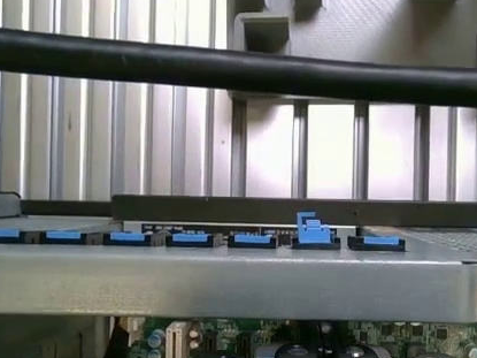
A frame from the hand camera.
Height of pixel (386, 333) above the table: 0.02 meters
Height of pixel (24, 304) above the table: 0.17 meters
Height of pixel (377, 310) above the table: 0.17 meters
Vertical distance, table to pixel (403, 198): 0.00 meters
